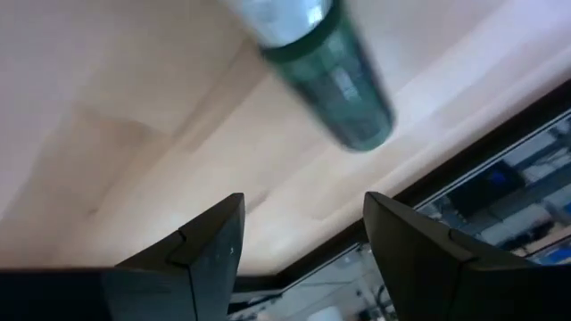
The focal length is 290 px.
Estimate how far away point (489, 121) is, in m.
0.261
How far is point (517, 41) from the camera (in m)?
0.185
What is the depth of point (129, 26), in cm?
9.7
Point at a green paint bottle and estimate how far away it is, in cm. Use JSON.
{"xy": [330, 76], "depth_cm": 10.4}
